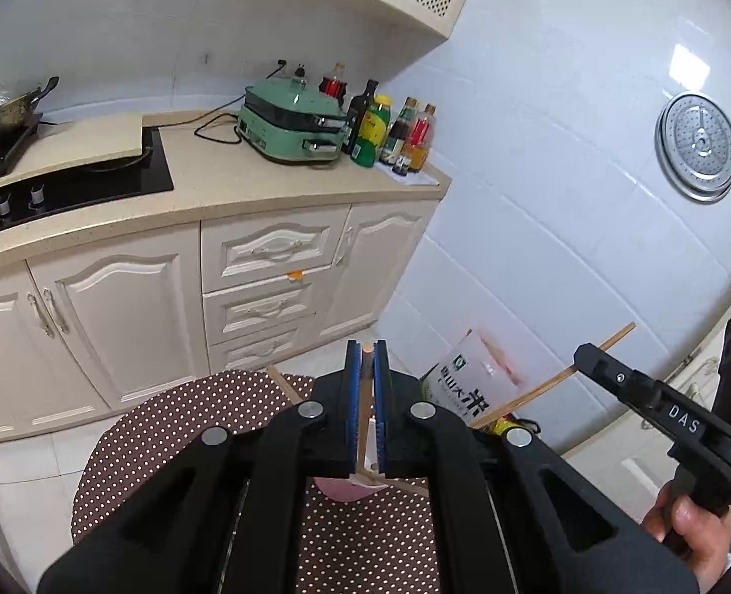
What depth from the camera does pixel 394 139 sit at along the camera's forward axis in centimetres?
91.4

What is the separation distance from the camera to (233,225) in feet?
1.961

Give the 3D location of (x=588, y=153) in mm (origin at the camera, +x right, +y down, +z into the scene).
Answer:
(618, -379, 619)

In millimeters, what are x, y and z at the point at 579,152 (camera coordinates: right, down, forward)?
(599, -387, 639)

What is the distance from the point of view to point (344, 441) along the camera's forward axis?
73 millimetres

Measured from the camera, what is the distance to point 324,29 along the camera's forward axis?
78.6 cm

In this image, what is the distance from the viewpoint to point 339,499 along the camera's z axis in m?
0.316

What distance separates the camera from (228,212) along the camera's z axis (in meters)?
0.560

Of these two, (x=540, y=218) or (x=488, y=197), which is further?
(x=488, y=197)

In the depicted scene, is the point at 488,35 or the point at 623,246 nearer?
the point at 623,246

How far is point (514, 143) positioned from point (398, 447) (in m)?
0.969

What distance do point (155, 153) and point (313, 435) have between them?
2.667 ft

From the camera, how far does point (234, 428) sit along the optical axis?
345mm

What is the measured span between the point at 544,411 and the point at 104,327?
1.332 m

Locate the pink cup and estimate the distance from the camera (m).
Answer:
[340,491], 0.291 m

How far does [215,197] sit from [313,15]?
31.26 inches

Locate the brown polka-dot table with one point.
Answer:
(174, 435)

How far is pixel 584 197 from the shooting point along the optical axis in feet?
2.208

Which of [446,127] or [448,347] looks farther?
[448,347]

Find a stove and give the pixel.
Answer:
(79, 174)

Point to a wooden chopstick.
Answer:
(365,394)
